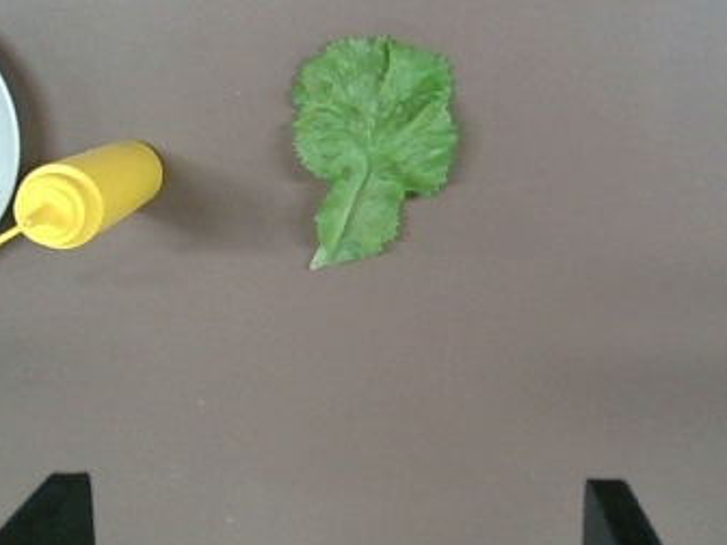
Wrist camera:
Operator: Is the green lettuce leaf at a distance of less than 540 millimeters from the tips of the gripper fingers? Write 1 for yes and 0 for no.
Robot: 1
